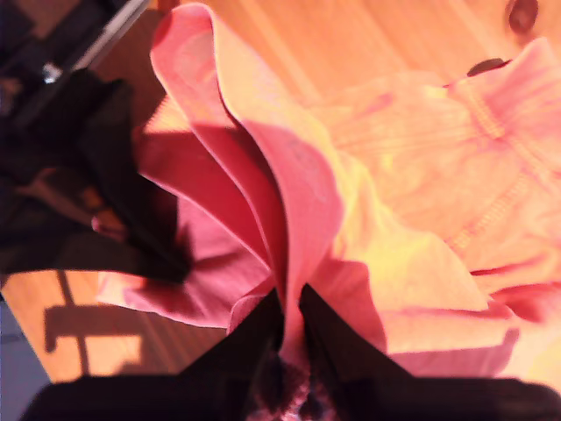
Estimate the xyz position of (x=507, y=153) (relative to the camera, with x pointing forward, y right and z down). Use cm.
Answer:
(19.5, 10.8, -2.8)

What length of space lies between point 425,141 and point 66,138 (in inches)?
6.03

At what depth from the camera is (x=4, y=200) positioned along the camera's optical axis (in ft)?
0.355

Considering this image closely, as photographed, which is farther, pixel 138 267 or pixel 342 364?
pixel 138 267

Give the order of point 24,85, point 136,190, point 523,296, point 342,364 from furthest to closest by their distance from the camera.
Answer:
point 523,296 > point 136,190 > point 24,85 > point 342,364

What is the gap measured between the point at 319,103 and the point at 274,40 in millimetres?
40

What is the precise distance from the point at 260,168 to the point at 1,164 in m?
0.077

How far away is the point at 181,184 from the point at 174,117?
0.030 metres

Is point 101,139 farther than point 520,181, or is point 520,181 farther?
point 520,181

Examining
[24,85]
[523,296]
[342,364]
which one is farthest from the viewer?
[523,296]

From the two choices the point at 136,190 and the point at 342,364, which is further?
the point at 136,190

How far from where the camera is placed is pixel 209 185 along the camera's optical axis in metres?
0.154

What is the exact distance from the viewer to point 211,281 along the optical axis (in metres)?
0.176

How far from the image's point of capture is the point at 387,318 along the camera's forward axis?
0.534 feet

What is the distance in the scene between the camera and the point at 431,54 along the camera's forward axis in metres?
0.205

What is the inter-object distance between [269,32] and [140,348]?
0.551 ft

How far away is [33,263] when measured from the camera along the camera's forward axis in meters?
0.115

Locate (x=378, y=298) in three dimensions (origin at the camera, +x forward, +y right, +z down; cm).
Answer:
(16.3, 3.8, 3.6)

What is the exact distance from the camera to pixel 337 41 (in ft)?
0.673

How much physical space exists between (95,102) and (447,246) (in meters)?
0.155

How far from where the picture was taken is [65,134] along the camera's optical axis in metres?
0.129

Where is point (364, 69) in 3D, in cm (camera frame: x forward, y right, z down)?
(20.4, 4.0, -7.2)

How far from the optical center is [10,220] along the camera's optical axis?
0.109 m
